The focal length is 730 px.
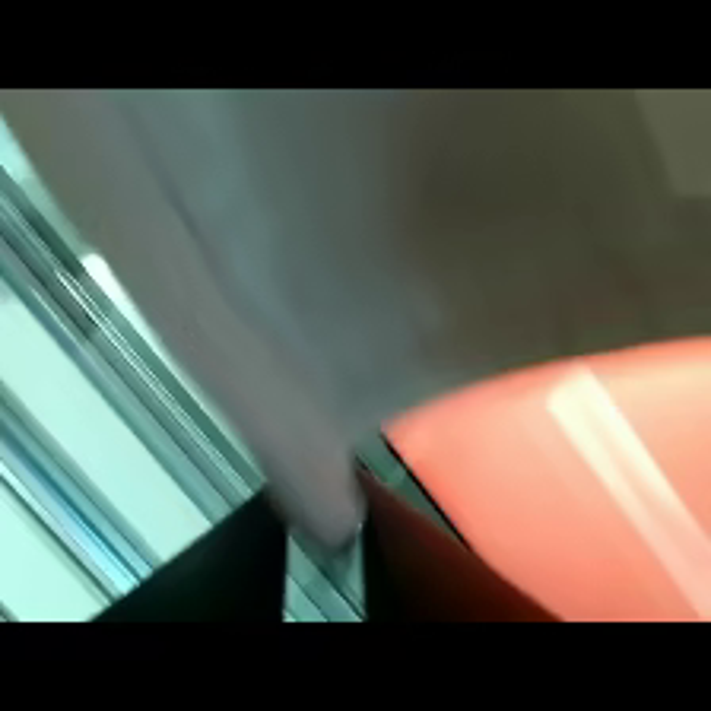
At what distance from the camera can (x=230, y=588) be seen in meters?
0.11

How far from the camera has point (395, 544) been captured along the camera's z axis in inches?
5.02

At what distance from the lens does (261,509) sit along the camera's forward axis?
14.2cm

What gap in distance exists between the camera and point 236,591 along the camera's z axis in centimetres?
10.9

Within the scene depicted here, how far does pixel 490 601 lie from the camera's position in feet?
0.35

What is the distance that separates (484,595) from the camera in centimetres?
10.9

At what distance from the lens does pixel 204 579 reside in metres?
0.11

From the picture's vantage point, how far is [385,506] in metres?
0.14
